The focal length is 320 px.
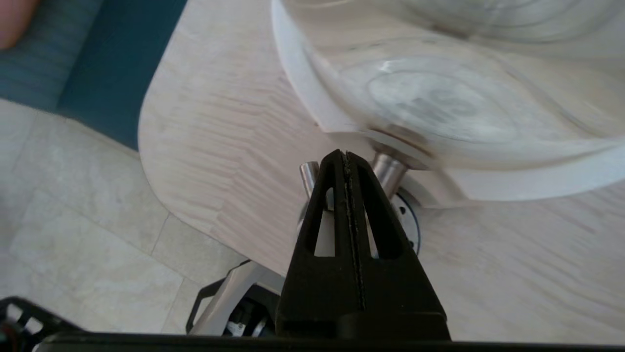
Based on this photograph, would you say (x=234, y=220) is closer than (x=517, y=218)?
No

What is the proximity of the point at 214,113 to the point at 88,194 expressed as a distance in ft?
4.554

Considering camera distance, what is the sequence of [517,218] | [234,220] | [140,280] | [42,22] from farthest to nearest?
[140,280], [42,22], [234,220], [517,218]

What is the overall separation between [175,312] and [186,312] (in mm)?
56

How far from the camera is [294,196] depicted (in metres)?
0.396

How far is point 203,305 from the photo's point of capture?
3.425 ft

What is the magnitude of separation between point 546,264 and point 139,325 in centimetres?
150.2

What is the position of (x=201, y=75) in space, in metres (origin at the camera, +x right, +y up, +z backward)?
(-0.158, 0.142, -0.447)

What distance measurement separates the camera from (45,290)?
1.482 metres

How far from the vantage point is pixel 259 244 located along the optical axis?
401 millimetres

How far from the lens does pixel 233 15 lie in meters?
0.447

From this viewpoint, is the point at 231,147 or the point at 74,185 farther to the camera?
the point at 74,185

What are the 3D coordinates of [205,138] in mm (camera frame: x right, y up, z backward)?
(-148, 52, -435)

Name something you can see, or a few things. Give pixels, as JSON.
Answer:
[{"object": "tap", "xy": [390, 172]}]

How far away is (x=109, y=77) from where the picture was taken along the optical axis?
2.844 feet

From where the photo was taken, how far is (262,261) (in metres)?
0.398

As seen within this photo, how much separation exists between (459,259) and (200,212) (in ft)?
1.063

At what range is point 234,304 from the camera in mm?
951
